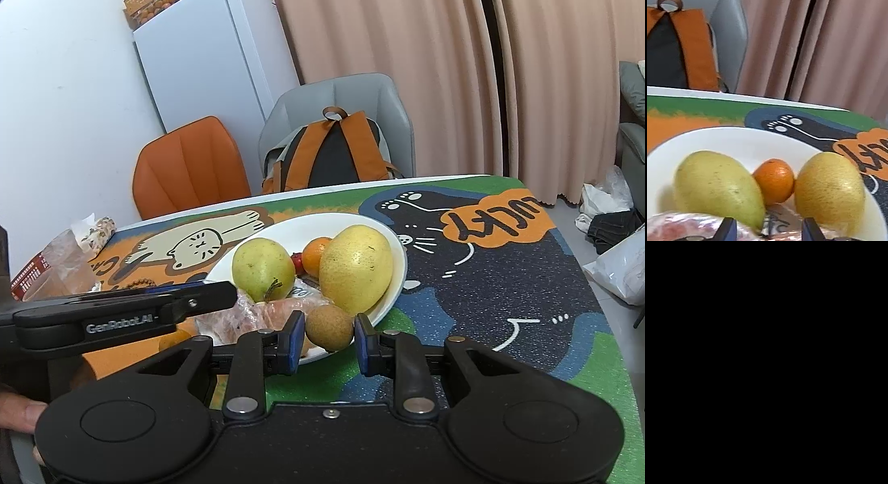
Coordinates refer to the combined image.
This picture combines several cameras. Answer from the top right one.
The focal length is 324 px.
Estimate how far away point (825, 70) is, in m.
1.702
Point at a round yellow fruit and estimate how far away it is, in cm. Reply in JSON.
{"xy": [829, 191], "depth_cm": 24.2}
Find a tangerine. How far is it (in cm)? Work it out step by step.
Location: (774, 180)
Edge pixels: (767, 160), (785, 201)
Apparent span = √((785 − 767)² + (201 − 160)²) = 45 px
Real span ≈ 3.8 cm
Distance = focal length × real span ÷ apparent span = 324 × 3.8 ÷ 45 = 27.4 cm
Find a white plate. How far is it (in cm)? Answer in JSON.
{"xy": [653, 172], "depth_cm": 24.3}
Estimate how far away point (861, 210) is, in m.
0.249
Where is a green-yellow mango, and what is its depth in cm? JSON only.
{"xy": [719, 189], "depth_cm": 21.2}
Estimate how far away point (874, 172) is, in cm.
40.0
